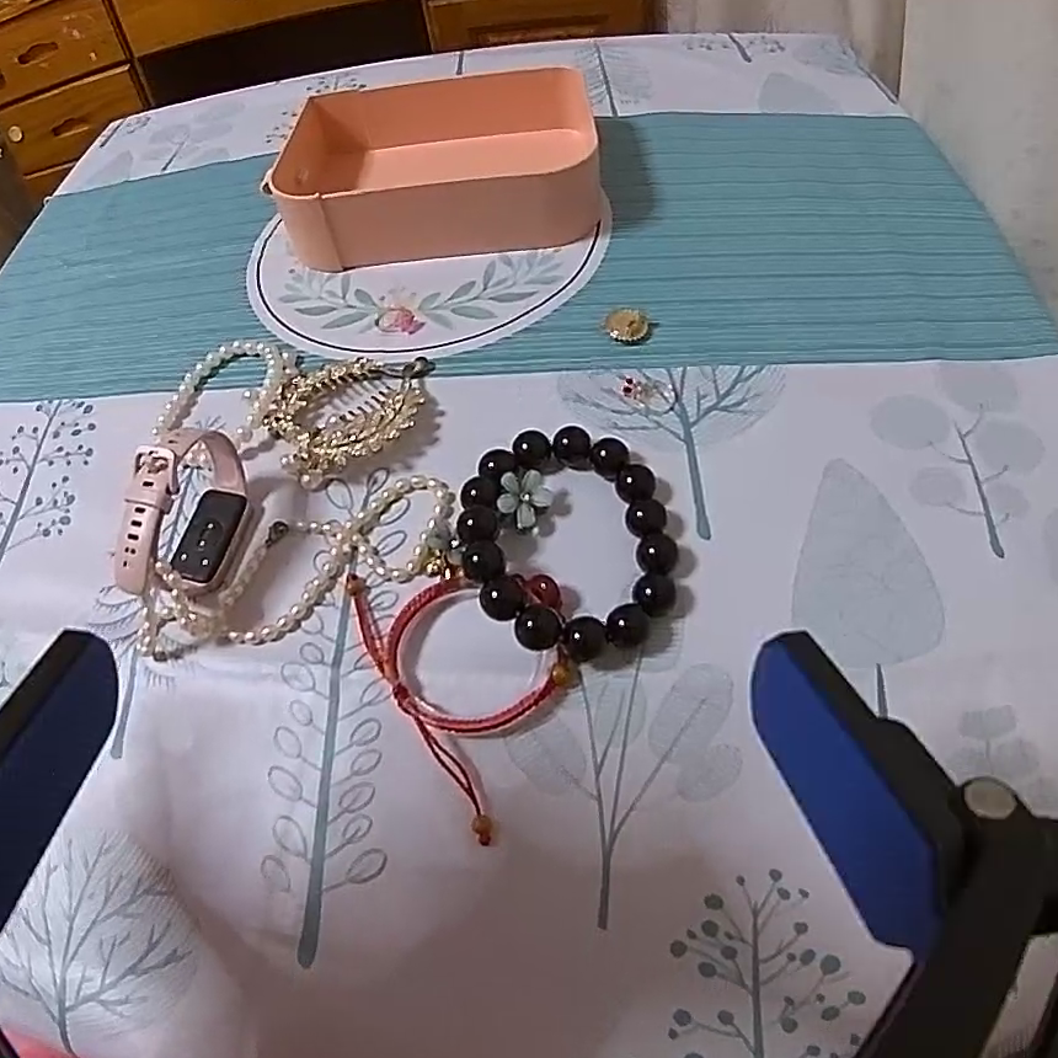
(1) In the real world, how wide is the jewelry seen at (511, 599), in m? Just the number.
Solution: 0.075
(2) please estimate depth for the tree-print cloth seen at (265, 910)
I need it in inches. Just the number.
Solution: 7.9
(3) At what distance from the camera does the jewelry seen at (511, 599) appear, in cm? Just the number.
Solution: 23.9
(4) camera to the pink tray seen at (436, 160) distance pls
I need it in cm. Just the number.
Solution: 45.6
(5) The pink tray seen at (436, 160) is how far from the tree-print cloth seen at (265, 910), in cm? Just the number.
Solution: 41.4
